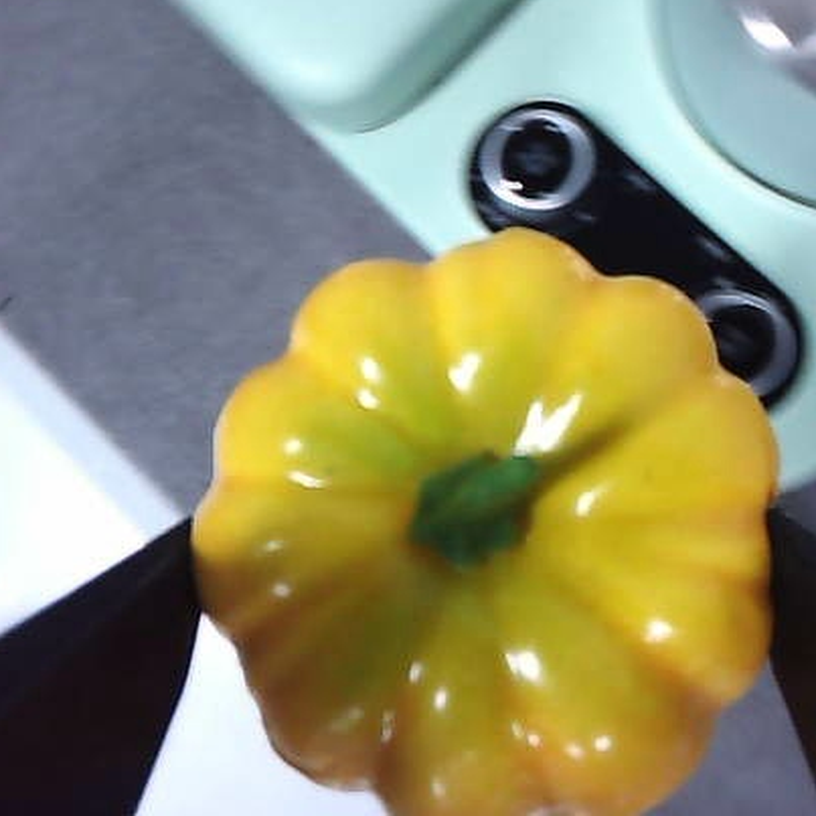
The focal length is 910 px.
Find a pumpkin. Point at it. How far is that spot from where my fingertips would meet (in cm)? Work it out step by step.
Where the fingertips would meet: at (485, 546), depth ≈ 12.3 cm
Pumpkin: at (486, 519), depth ≈ 10.8 cm
Forward = object depth - fingertip depth = 10.8 - 12.3 = -1.5 cm
Right of the fingertips ≈ 0.0 cm
Down from the fingertips ≈ -0.7 cm
Distance = sqrt(forward^2 + right^2 + down^2) = sqrt((-1.5)^2 + 0.0^2 + (-0.7)^2) = 1.7 cm
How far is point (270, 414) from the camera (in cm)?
11.3
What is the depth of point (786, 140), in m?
0.256
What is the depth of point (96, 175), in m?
0.387
